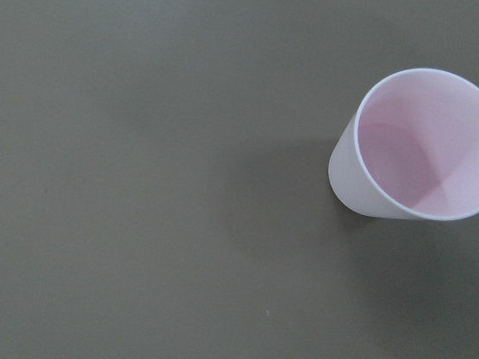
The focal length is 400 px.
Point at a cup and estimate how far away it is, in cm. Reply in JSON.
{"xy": [408, 157], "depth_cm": 26.7}
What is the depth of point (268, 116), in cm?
28.5
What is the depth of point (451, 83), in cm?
20.9
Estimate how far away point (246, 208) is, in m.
0.27
